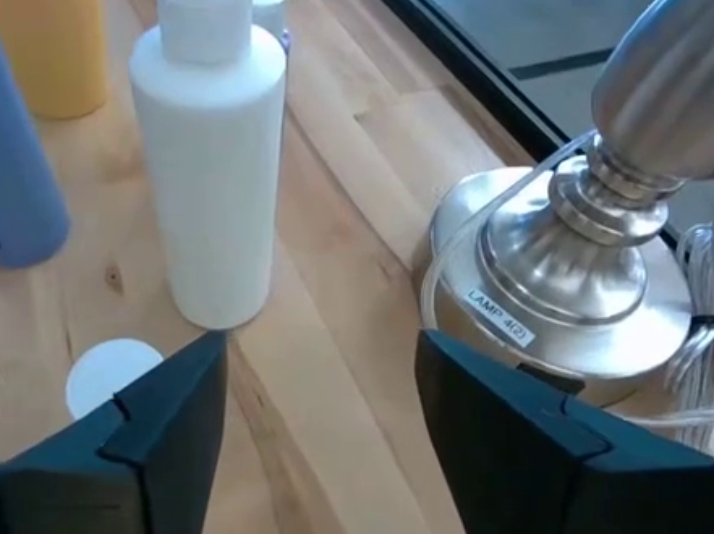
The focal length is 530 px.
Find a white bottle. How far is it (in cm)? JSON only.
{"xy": [209, 159], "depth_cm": 16.8}
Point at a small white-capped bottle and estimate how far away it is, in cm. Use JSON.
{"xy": [271, 10], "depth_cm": 25.7}
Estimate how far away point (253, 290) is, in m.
0.243
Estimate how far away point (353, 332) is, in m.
0.263
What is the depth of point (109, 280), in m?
0.273
